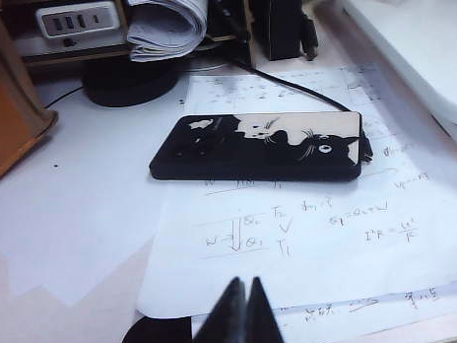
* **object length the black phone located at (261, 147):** 16.5 cm.
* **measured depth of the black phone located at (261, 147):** 35.9 cm.
